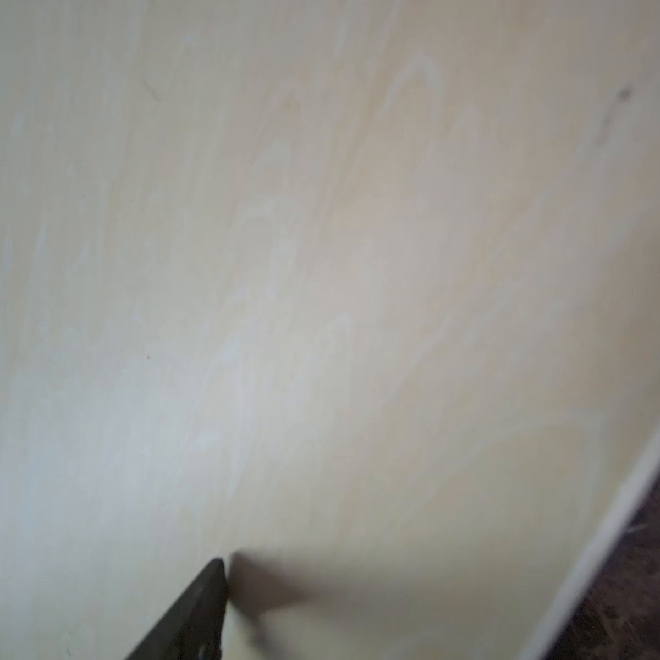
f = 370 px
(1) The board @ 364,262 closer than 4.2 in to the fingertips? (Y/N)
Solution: Y
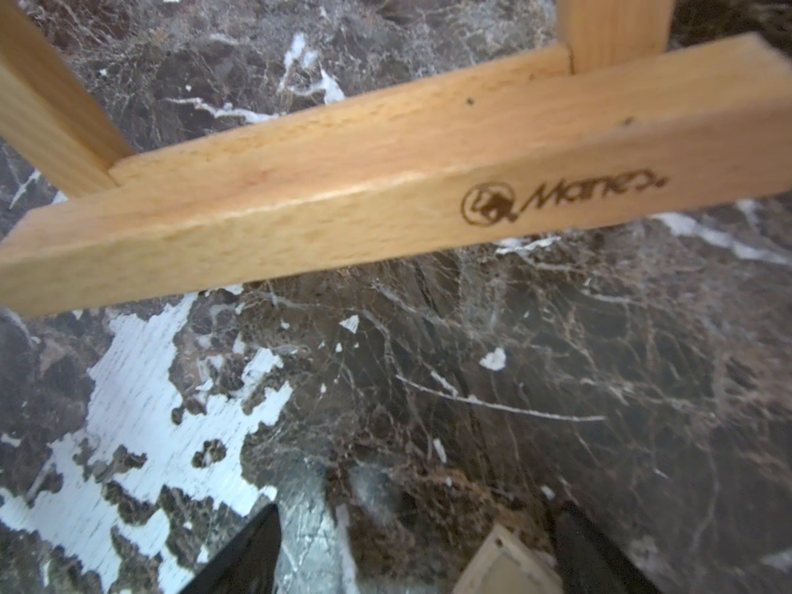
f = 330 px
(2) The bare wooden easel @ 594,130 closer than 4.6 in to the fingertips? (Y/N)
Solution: Y
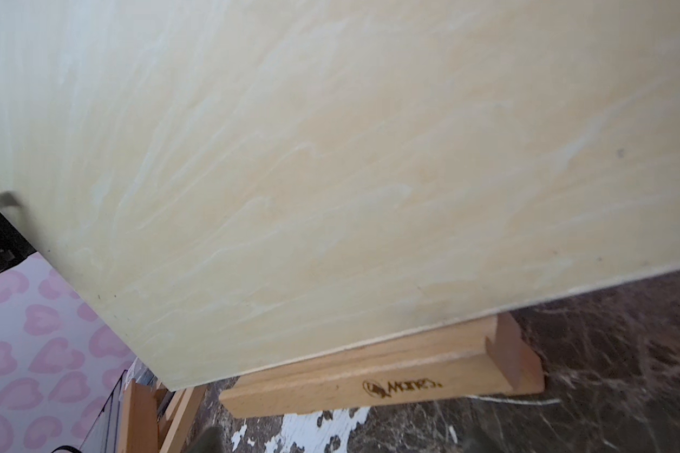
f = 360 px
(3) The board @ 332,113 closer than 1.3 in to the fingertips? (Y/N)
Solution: N
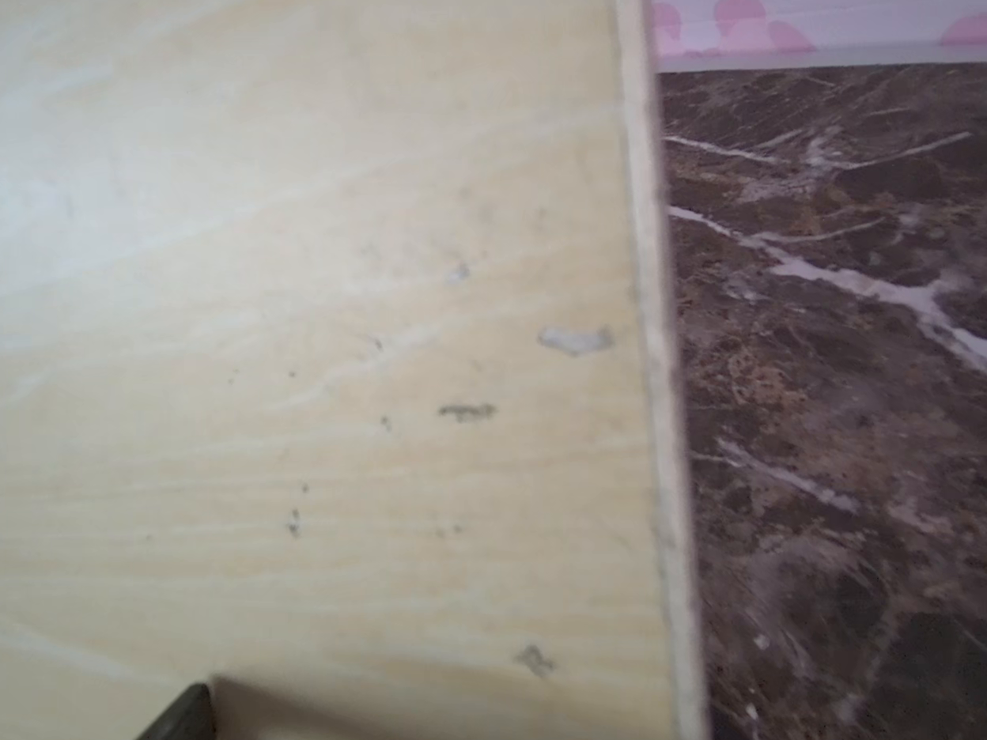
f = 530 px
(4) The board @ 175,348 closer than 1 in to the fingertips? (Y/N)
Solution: N
